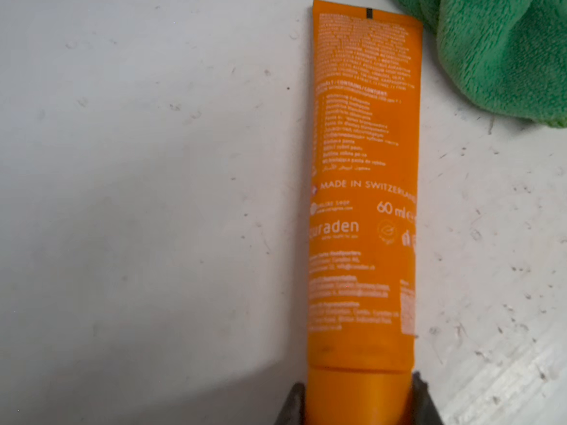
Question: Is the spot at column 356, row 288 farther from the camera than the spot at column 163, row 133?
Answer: nope

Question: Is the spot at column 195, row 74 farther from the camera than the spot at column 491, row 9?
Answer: yep

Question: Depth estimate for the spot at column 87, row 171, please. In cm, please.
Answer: 12.5cm

